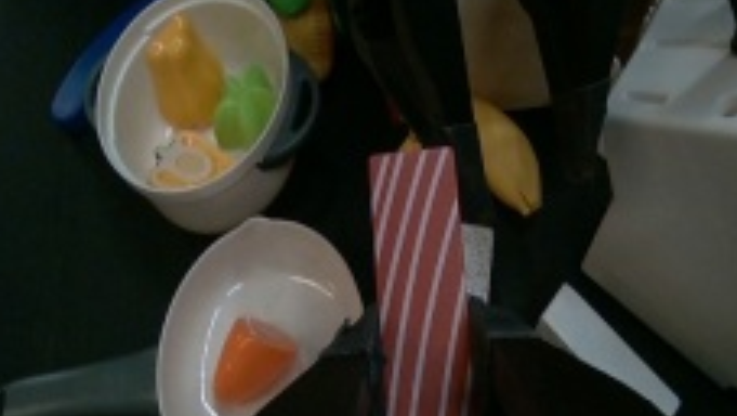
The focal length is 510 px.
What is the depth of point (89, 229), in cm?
33.6
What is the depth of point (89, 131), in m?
0.365
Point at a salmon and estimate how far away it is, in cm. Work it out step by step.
Pixel: (423, 349)
Edges: (382, 334), (469, 329)
Apparent size = √((469 - 382)² + (334 - 329)²) = 87 px
True size ≈ 2.2 cm
Distance from the camera = focal length × true size / apparent size = 510 × 2.2 / 87 = 12.9 cm
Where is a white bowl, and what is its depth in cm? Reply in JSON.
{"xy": [290, 274], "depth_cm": 29.9}
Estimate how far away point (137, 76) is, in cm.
32.4
